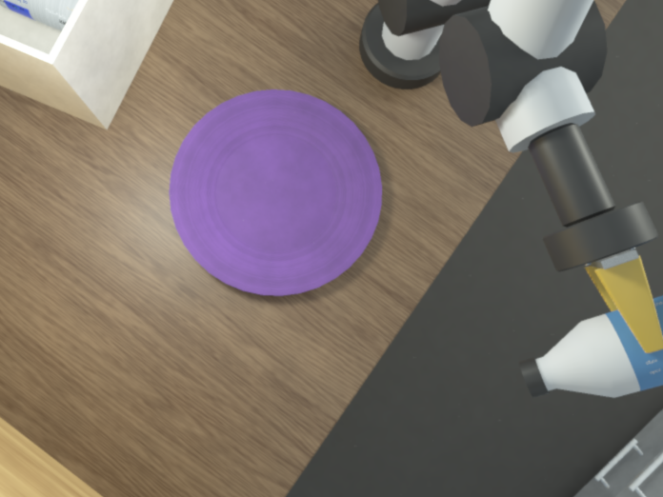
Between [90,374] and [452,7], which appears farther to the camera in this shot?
[90,374]

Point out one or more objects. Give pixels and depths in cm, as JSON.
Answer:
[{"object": "bottle", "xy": [618, 353], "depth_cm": 41.1}, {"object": "plate", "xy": [275, 192], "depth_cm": 67.8}]

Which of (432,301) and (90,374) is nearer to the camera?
(90,374)

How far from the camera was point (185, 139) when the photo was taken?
26.04 inches

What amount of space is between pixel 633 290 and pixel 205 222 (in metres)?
0.452

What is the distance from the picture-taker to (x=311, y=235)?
2.213ft

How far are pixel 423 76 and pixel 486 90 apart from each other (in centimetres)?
27.7

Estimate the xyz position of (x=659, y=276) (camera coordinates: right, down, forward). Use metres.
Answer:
(0.834, 0.071, 1.435)

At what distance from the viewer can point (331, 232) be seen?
674mm

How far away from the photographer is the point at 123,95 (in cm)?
67.9

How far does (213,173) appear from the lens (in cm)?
67.2

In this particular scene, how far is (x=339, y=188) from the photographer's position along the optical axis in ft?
2.250

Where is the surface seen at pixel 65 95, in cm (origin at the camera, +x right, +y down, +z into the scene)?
(-29.3, -16.8, 59.7)

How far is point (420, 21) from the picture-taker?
0.574 meters

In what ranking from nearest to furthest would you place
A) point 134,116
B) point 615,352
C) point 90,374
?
point 615,352 < point 90,374 < point 134,116

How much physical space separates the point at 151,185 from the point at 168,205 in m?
0.032

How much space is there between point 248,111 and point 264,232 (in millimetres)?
152

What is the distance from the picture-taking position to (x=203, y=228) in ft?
2.149
